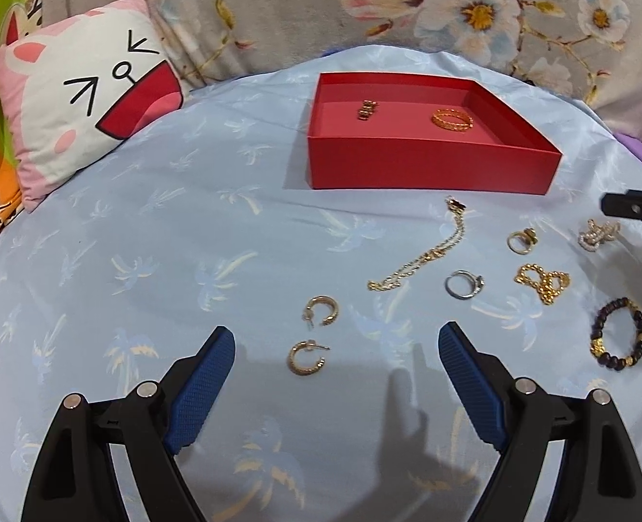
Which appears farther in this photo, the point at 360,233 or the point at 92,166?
the point at 92,166

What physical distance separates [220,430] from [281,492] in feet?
0.133

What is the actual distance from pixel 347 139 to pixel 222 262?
0.423 ft

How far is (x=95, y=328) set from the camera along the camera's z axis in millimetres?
155

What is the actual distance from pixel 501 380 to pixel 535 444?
0.091ft

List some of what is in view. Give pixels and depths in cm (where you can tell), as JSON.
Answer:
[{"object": "gold chain bracelet", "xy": [453, 119]}, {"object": "knotted gold chain", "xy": [545, 281]}, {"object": "cat-face pillow", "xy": [88, 100]}, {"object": "red open box", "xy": [431, 172], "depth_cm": 22.8}, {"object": "dark bead bracelet", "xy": [617, 335]}, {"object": "silver ring", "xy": [463, 285]}]

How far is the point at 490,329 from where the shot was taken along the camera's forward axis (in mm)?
145

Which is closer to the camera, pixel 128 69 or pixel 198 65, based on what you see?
pixel 128 69

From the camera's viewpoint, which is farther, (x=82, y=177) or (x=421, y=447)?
(x=82, y=177)

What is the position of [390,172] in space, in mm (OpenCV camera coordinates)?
(57, -72, 231)

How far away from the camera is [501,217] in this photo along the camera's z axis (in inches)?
8.30

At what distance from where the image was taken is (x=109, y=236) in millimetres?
220

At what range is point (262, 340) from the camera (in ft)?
0.499

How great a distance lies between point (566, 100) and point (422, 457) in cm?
68.6

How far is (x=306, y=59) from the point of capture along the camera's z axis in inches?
18.90

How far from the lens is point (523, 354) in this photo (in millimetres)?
131

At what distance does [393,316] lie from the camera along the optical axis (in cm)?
15.8

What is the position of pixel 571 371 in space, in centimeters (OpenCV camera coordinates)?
(14.2, 6.7, 11.6)
